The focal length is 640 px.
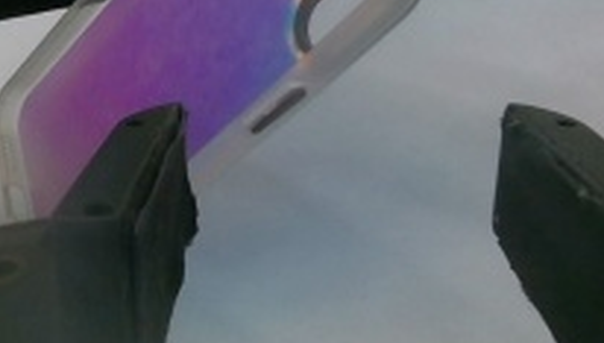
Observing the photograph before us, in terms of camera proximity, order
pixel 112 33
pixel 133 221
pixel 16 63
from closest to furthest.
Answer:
pixel 133 221
pixel 112 33
pixel 16 63

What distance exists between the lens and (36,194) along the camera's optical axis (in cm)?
19.3

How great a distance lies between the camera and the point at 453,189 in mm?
200

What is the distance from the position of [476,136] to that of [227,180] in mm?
93

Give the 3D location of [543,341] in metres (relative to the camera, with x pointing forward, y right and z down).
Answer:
(0.174, 0.064, 0.044)

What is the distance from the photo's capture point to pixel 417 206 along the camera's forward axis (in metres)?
0.203

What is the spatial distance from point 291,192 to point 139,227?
152 millimetres

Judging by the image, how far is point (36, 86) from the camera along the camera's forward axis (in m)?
0.198

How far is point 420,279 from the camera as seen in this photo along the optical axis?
195 mm

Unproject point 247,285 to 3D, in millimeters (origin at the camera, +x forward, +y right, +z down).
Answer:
(220, -19, 38)

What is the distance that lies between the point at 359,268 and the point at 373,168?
0.034 meters

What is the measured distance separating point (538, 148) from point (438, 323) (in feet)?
0.355

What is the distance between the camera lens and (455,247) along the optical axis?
193 mm

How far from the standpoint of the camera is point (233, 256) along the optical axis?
22.7 centimetres

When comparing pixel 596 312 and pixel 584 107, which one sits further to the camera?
pixel 584 107

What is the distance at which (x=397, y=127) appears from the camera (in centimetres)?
21.7

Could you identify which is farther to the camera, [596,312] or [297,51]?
[297,51]

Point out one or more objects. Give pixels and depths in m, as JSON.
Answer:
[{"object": "case", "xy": [224, 10], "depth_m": 0.147}]
